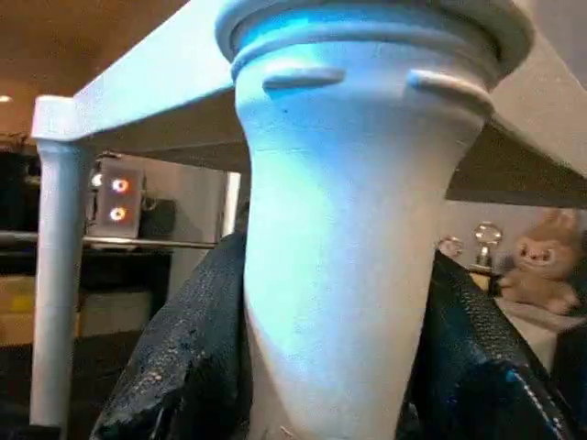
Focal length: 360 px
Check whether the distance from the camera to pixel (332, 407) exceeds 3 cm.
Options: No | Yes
Yes
